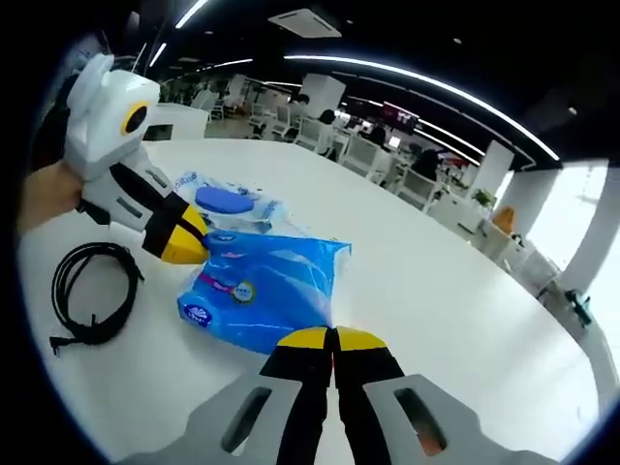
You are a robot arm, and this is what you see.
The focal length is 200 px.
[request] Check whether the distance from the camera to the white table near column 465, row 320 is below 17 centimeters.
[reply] Nope
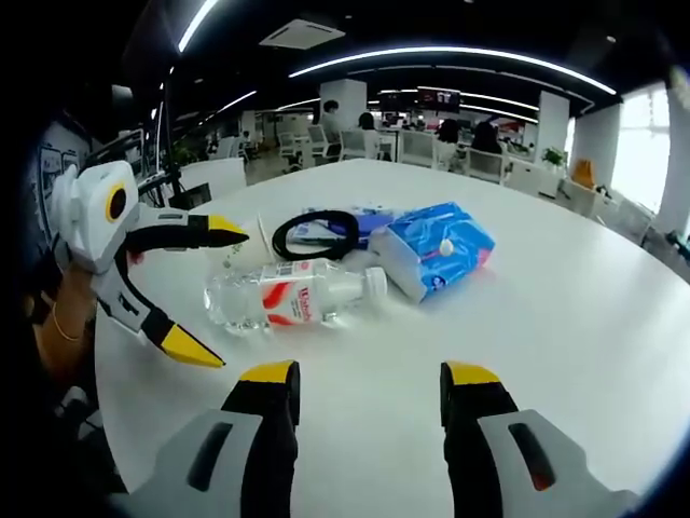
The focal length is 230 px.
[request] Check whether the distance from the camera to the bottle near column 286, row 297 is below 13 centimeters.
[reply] Nope
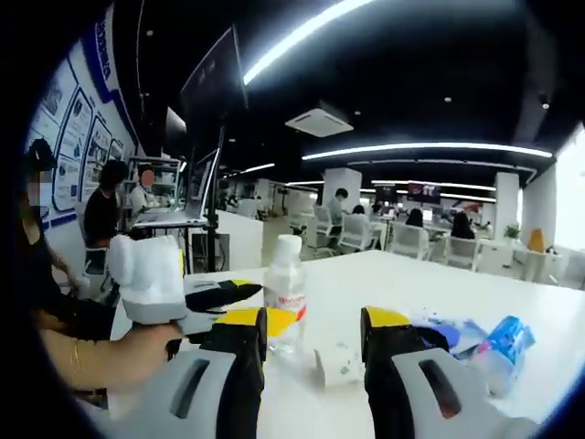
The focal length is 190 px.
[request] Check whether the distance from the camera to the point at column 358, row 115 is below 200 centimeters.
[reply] Nope
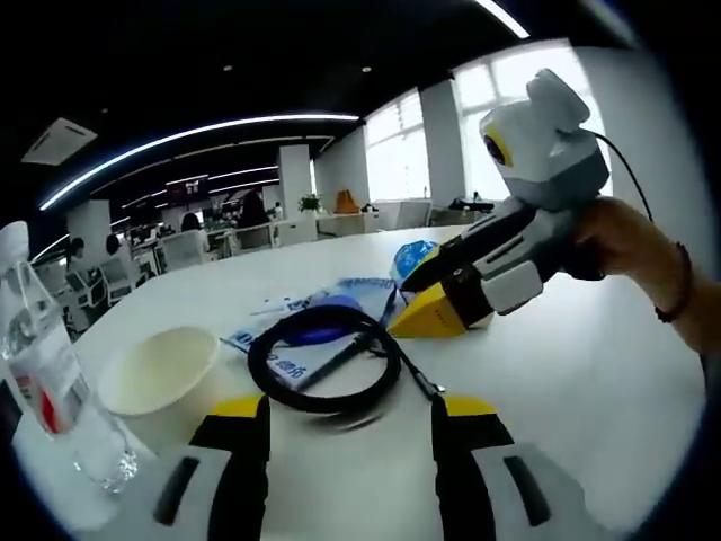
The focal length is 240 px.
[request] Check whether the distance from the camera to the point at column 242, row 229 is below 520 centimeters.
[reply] Yep
